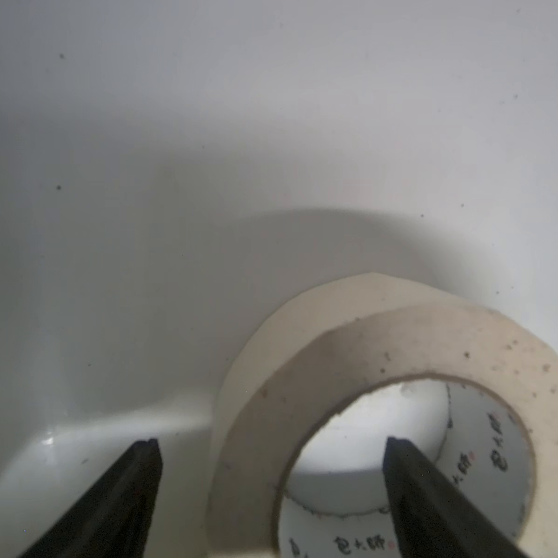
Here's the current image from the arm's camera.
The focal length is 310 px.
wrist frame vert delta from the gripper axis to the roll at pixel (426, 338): up by 3.9 centimetres
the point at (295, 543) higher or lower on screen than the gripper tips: lower
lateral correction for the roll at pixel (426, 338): right by 4.1 centimetres
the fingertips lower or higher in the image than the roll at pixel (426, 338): lower
